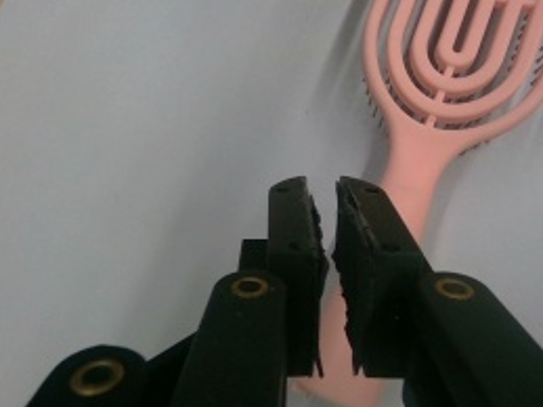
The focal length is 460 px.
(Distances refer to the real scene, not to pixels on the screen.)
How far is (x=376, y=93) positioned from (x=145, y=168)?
0.382ft

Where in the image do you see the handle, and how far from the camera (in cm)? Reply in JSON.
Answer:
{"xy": [409, 191], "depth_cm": 16.7}

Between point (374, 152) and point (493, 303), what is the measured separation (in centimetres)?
13.5

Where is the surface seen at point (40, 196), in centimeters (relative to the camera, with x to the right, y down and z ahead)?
(-11.8, -0.4, 23.3)

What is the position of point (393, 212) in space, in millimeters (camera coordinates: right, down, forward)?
(25, 2, 93)

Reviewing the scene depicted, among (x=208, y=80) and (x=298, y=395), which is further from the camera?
(x=208, y=80)

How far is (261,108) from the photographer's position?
0.215m

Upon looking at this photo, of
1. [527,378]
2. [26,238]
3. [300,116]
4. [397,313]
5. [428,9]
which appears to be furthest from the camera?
[26,238]

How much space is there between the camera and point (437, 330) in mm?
65

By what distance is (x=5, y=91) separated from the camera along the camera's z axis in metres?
0.253

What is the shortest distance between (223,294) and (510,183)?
0.154m

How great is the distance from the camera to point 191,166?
0.711 feet

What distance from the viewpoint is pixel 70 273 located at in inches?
8.65

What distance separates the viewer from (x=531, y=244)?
0.576ft

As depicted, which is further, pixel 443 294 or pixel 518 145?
pixel 518 145

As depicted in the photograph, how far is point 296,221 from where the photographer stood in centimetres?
9.0

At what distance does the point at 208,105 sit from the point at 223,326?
0.562 ft

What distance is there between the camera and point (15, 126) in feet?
0.808
